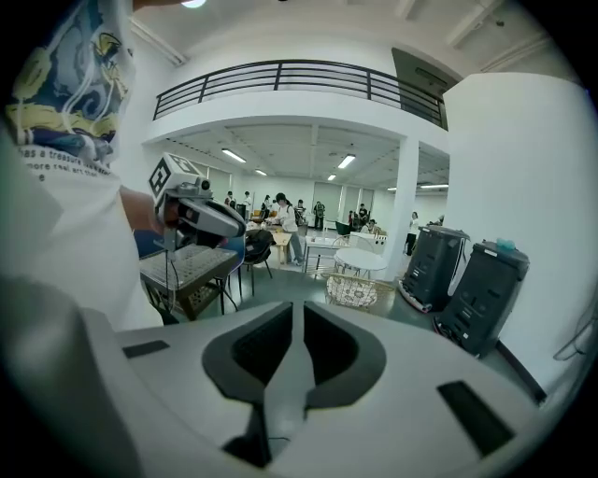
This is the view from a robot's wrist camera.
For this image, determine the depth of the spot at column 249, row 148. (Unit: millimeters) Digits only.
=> 3764
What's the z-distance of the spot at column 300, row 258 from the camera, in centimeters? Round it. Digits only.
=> 312
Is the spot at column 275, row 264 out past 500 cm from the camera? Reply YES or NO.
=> NO
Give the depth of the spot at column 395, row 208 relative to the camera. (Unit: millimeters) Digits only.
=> 2039
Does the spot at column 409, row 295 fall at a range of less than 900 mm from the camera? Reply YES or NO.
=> NO
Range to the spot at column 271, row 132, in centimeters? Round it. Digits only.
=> 271
